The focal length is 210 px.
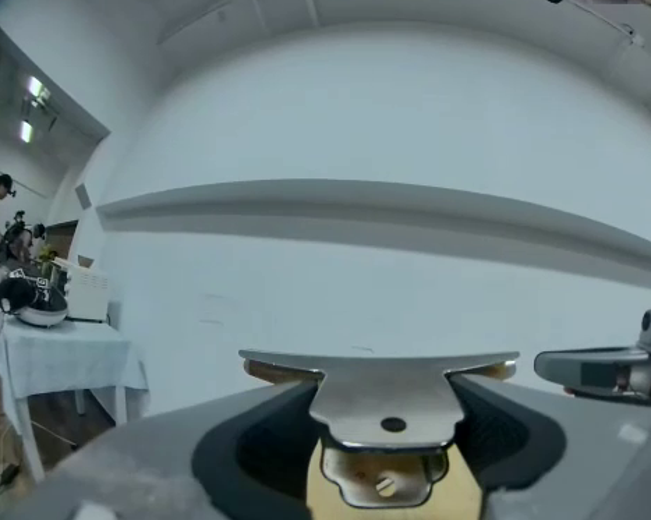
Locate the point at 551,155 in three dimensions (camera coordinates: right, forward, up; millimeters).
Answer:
(761, 429, 394)

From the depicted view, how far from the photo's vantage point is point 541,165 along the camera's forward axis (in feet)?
1.423

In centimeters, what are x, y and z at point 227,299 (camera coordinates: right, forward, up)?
(-38.1, 80.5, -14.6)

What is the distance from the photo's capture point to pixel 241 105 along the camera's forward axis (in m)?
0.924

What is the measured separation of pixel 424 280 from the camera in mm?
603

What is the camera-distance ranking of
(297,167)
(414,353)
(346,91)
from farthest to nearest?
(346,91), (297,167), (414,353)

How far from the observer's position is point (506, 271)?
52.1 cm

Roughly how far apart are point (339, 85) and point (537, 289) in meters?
1.119

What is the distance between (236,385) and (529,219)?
1.189 metres

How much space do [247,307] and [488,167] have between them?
94.1 centimetres

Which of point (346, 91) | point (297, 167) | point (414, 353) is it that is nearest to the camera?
point (414, 353)

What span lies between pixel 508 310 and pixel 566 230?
0.392 meters

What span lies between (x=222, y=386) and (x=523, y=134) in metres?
1.465

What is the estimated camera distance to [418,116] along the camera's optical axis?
61.3cm

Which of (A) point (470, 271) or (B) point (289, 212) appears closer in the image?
(A) point (470, 271)

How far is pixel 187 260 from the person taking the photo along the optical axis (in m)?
0.931

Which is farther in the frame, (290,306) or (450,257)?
(290,306)

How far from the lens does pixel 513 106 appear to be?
52.2 cm

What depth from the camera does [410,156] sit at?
57.0cm

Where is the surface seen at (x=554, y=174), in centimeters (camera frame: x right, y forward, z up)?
(72.8, 41.1, 30.3)

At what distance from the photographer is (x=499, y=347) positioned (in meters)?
0.471

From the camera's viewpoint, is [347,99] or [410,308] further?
[347,99]

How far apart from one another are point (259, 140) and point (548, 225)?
1.115 metres
